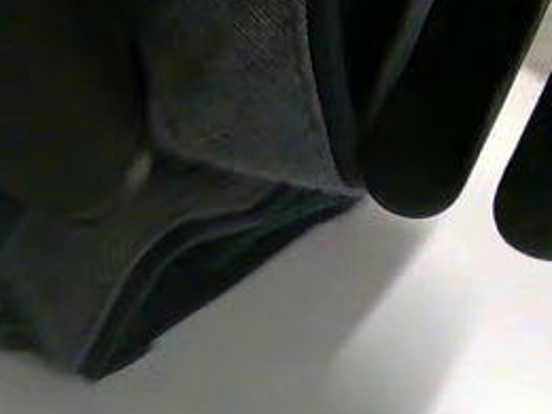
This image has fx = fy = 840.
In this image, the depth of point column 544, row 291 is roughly 26.7 cm.
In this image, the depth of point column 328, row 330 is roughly 19.0 cm.
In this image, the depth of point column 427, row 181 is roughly 12.4 cm.
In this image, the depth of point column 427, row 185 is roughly 12.4 cm.
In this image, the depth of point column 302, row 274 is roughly 20.1 cm.
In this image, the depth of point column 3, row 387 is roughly 13.6 cm.
